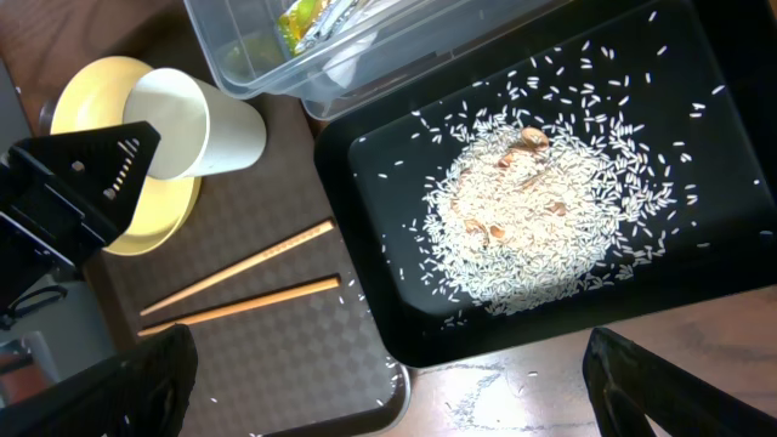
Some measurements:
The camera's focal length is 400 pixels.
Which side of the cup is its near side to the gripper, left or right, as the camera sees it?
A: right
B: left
A
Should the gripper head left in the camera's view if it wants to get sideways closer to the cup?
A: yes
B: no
A
